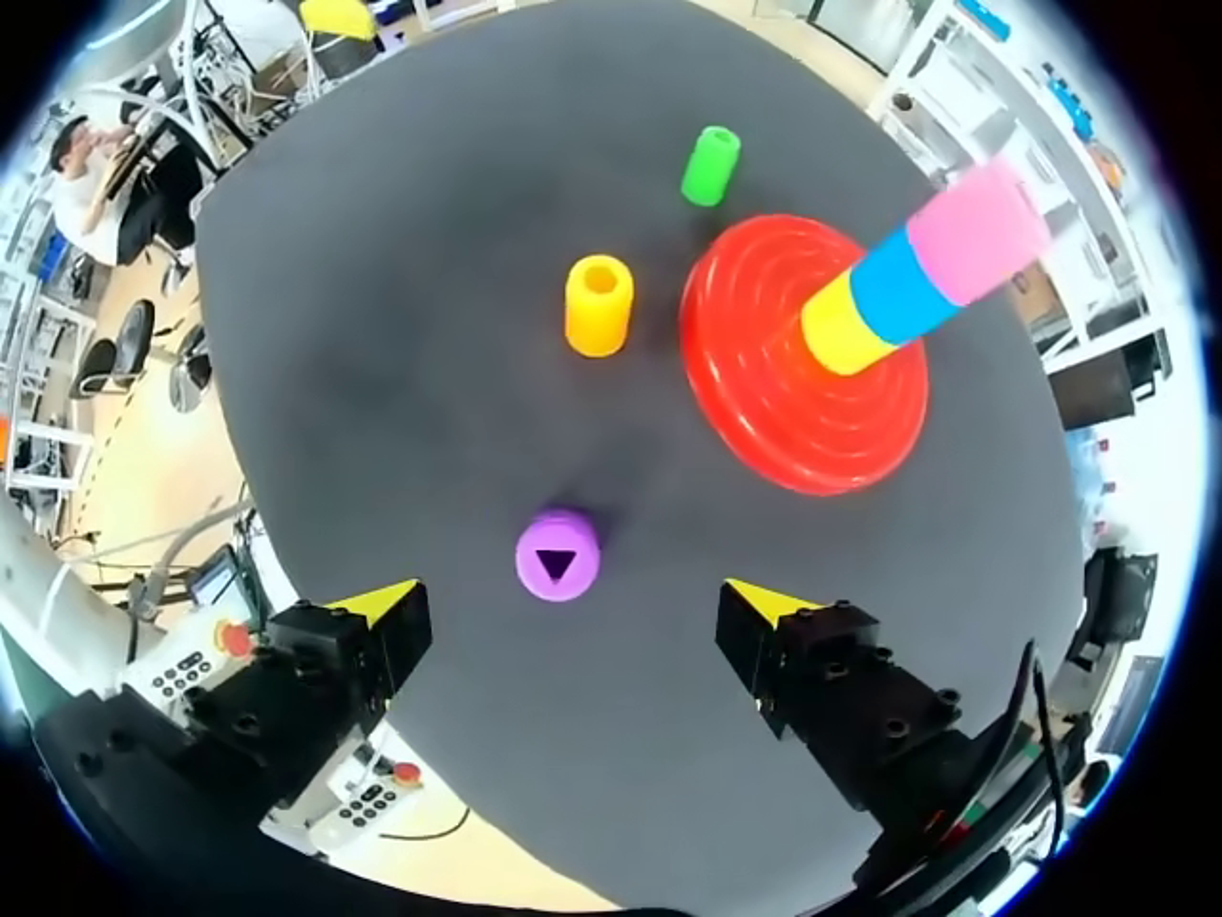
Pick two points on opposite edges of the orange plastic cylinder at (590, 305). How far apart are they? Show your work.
Actual span ≈ 2.7 cm
Edge pixels: (566, 305), (631, 305)
Span in the image = 631 - 566 = 65 px
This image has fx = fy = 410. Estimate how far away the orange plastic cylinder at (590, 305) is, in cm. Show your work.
Depth = focal length · actual span / span in the image = 410 · 2.7 / 65 = 17.0 cm
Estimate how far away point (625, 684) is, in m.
0.186
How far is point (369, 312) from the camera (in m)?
0.211
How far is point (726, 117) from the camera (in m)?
0.236
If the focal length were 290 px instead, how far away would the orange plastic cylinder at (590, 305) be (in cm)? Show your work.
Depth = focal length · actual span / span in the image = 290 · 2.7 / 65 = 12.0 cm
